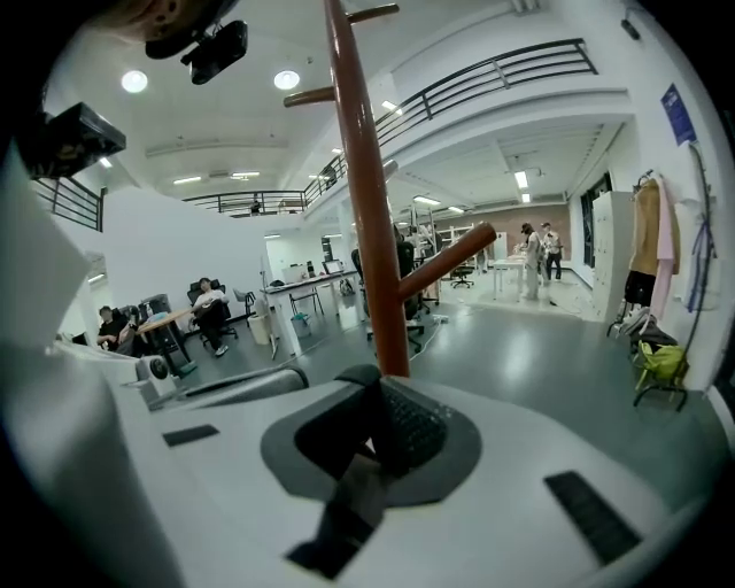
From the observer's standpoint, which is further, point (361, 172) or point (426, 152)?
point (426, 152)

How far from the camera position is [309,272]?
2.367 metres

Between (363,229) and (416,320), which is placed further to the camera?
(416,320)

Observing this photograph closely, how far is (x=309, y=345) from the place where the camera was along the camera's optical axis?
85.54 inches

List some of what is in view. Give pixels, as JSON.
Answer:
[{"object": "black mesh strap", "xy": [402, 432]}]

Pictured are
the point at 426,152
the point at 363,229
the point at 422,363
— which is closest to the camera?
the point at 363,229

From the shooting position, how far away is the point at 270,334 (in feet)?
7.490

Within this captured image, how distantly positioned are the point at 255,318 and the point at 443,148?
3.737 m

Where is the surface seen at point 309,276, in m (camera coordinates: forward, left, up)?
(2.357, 0.873, 0.209)

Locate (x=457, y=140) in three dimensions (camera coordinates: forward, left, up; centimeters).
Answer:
(182.1, -120.6, 210.8)

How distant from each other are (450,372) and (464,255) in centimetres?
150.0

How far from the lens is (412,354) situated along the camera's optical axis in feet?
5.186

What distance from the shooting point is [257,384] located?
8.3 centimetres

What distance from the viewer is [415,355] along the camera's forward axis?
1.565 m

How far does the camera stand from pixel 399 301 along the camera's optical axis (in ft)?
0.467

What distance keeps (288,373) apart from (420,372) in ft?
4.810

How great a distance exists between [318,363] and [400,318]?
6.108 feet

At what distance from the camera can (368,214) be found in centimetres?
13.1
